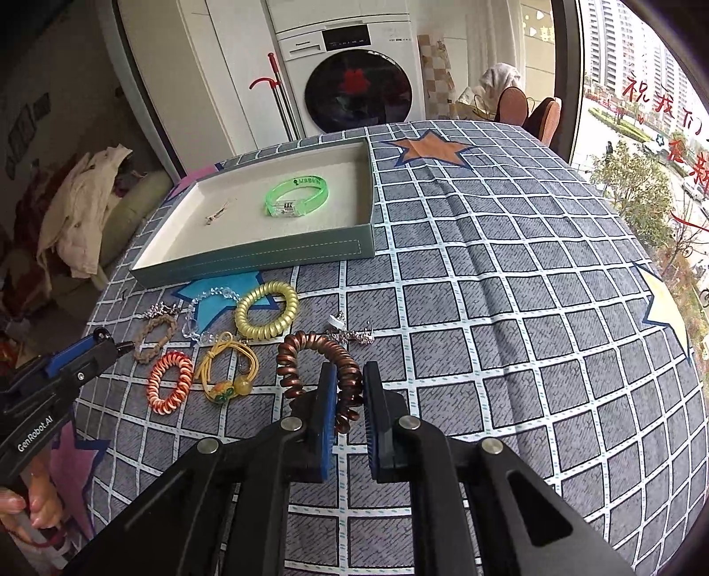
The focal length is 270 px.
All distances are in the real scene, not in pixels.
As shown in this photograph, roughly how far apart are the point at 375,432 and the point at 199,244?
1.042ft

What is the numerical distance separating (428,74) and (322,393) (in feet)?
4.77

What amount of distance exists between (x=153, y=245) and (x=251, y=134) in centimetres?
118.5

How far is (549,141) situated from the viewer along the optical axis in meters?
0.62

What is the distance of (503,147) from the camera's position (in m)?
0.34

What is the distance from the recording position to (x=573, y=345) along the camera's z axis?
146 millimetres

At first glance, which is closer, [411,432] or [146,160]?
[411,432]

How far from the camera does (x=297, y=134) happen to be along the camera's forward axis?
3.260 ft

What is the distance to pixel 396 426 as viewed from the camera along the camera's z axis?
0.242ft

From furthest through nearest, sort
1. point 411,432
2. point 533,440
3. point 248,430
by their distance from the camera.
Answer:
point 248,430 > point 533,440 > point 411,432

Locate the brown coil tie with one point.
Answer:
(348,373)

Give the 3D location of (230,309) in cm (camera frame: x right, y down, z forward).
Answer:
(-10.4, 0.6, 22.8)

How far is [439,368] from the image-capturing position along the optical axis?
162mm

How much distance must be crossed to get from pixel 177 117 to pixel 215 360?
1132 millimetres

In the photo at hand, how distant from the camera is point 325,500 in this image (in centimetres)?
12.6

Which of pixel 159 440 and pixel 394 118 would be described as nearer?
pixel 159 440

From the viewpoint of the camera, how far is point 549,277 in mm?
184

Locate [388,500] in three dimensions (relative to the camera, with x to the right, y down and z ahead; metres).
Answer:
(0.023, 0.110, 0.121)

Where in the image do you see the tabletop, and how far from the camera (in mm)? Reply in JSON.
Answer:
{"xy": [510, 337], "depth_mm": 161}
